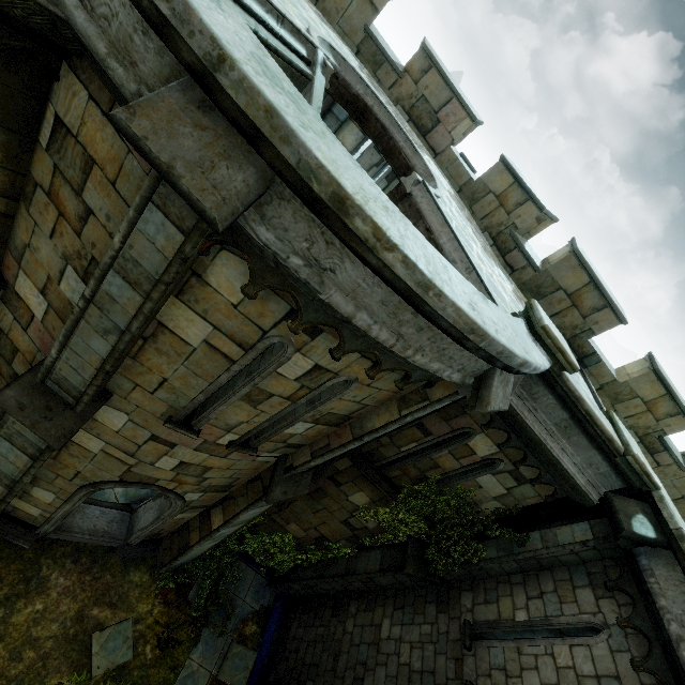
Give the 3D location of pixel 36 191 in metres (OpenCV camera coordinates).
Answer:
(-3.29, -1.63, 3.69)

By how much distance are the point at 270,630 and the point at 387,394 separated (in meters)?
9.62

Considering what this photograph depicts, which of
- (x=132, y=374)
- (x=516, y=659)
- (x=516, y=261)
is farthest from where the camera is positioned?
(x=516, y=261)

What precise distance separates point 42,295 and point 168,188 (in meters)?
3.05

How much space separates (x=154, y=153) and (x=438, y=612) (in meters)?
9.64

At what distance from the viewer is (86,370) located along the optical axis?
13.6ft

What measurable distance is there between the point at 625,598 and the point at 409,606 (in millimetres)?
4461

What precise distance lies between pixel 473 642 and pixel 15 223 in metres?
10.1

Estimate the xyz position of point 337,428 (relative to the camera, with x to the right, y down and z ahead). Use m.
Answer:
(-0.08, 1.45, 5.75)

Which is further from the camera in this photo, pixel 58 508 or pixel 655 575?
pixel 58 508

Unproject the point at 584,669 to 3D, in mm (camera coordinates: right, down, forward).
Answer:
(3827, 5161, 5406)

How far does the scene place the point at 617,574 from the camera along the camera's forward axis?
235 inches

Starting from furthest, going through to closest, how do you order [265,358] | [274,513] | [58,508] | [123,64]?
[274,513] → [58,508] → [265,358] → [123,64]

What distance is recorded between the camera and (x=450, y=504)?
7.69 metres

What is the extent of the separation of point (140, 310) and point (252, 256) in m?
1.29

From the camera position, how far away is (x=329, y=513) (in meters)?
9.21

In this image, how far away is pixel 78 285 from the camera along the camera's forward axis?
3945 mm

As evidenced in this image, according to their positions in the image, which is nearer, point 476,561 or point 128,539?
point 476,561

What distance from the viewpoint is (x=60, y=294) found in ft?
13.7

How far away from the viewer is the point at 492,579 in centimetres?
736

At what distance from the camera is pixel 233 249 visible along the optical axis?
3.14 m

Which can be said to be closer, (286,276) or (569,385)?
(286,276)

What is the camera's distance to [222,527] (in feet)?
24.0
